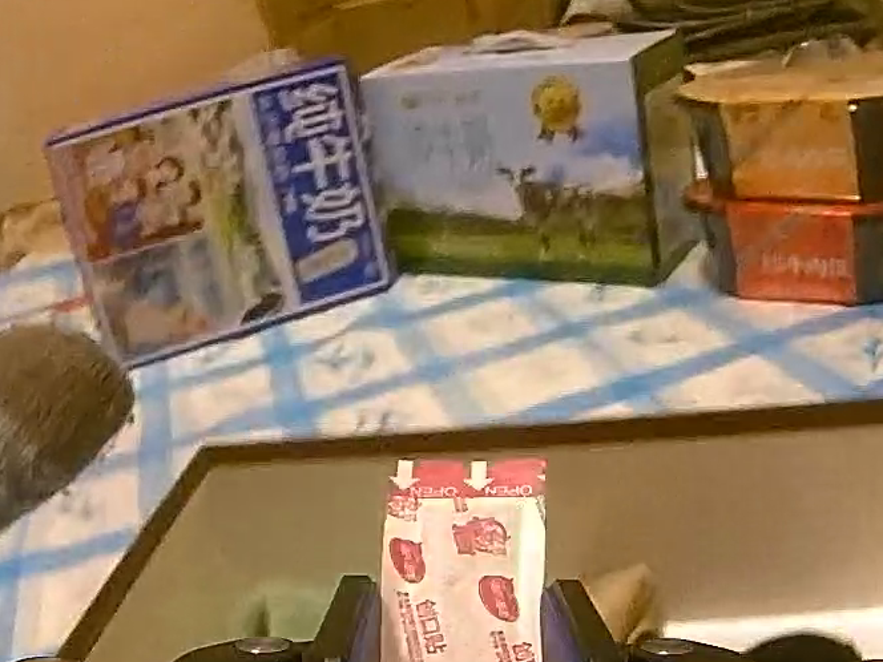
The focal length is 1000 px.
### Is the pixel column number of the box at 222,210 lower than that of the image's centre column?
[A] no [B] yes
[B] yes

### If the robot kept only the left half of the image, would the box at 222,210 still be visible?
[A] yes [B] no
[A] yes

